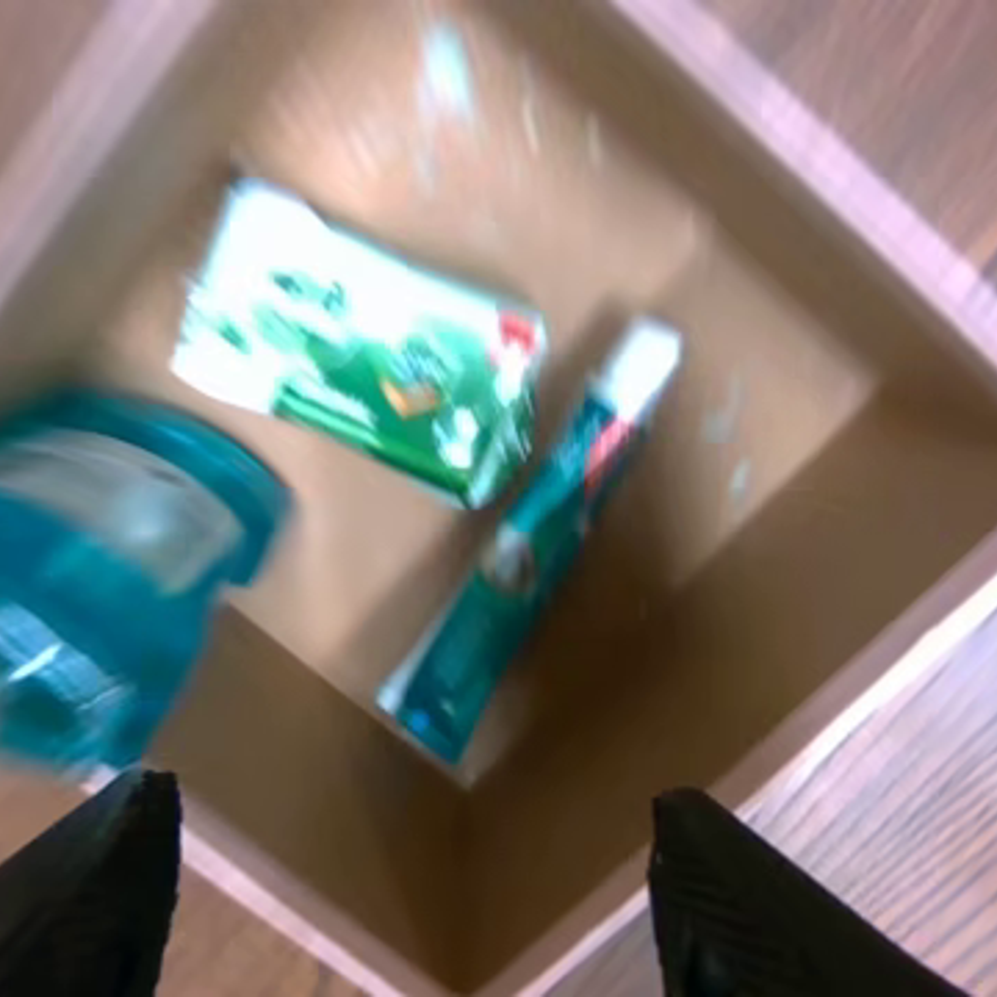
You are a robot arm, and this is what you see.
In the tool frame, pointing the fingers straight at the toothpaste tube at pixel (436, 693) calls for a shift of 1cm to the right and 11cm down.
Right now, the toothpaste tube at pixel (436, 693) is 19cm from the gripper tips.
